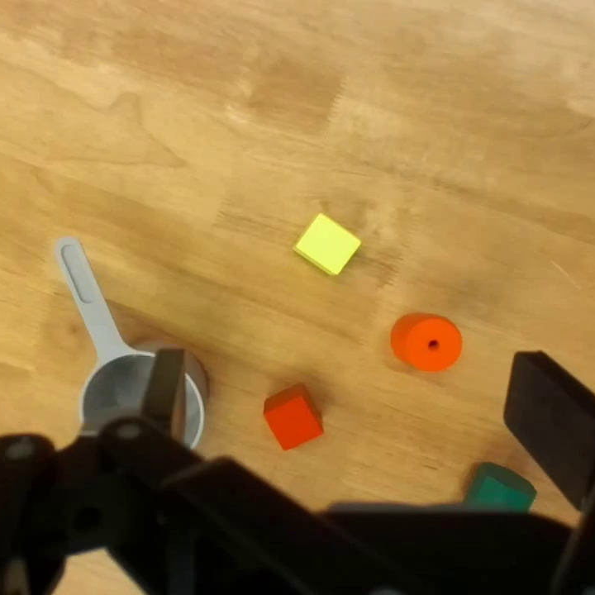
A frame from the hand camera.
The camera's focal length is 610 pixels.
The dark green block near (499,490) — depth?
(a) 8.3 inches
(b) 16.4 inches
(b)
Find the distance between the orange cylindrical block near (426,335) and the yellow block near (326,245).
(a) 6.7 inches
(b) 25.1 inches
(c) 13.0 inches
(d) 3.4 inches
(d)
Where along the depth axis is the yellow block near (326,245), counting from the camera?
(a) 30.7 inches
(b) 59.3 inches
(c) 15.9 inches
(c)
